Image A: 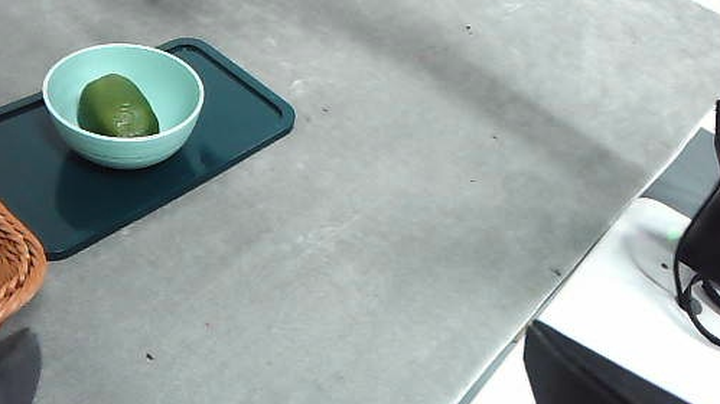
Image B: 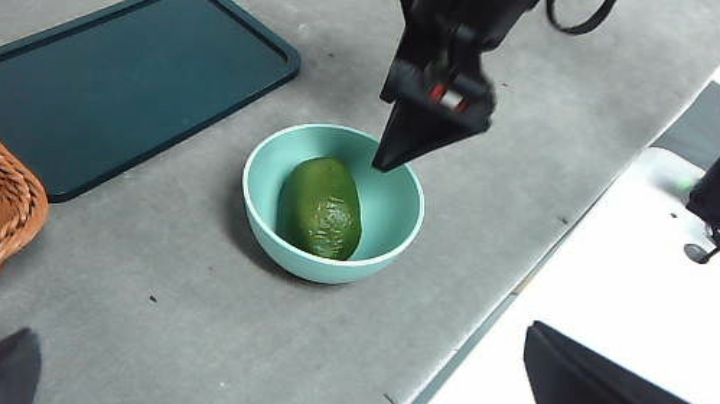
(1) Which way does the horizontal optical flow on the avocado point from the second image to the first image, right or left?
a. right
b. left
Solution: b.
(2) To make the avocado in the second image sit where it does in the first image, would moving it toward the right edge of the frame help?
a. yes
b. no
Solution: b.
